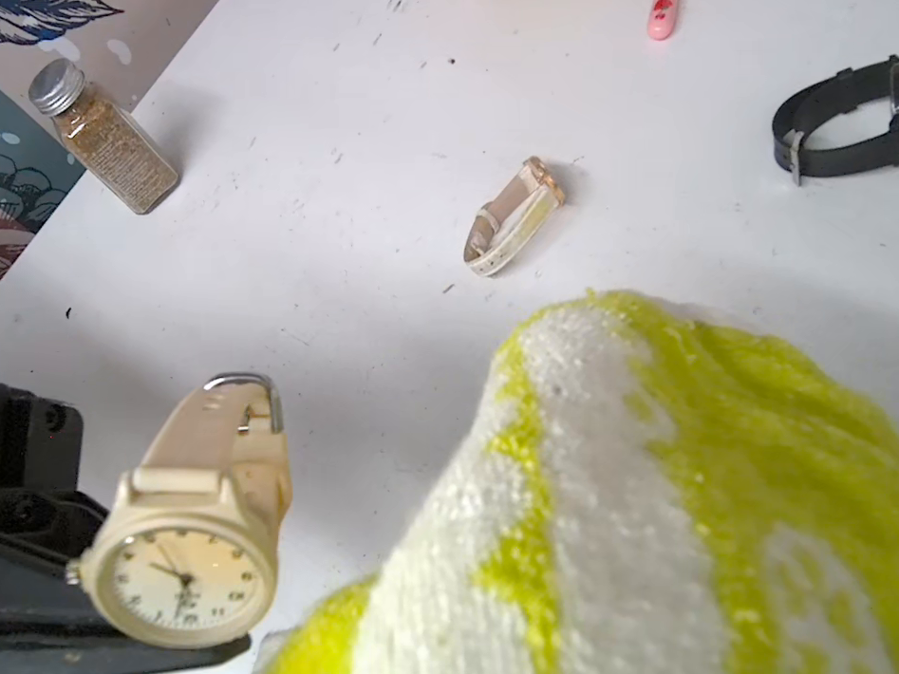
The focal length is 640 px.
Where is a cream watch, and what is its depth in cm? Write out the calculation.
Pixel: (177, 572)
Edge pixels: (130, 470), (278, 552)
Size in pixels = sqrt((278 - 130)**2 + (552 - 470)**2) = 169 px
True size ~ 2.9 cm
Depth = focal length * true size / size in pixels = 640 * 2.9 / 169 = 11.0 cm
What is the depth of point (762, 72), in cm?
37.6
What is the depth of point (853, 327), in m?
0.302
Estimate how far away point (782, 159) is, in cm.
34.3
